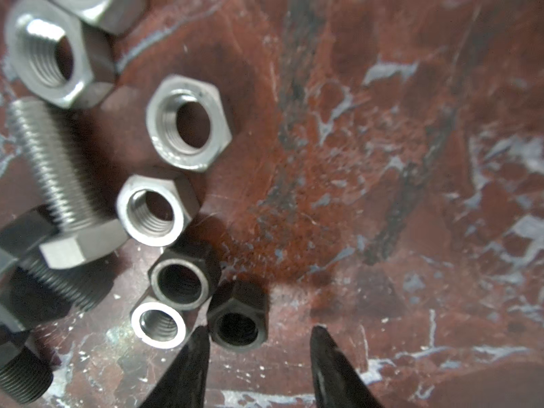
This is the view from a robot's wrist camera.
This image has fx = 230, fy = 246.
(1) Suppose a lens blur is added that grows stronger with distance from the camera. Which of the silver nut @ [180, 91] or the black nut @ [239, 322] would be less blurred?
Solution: the silver nut
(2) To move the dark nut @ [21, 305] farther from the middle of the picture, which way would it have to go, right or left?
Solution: left
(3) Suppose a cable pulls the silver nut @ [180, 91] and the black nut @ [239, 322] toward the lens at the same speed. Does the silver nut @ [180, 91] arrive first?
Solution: yes
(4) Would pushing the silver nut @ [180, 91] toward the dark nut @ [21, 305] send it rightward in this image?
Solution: no
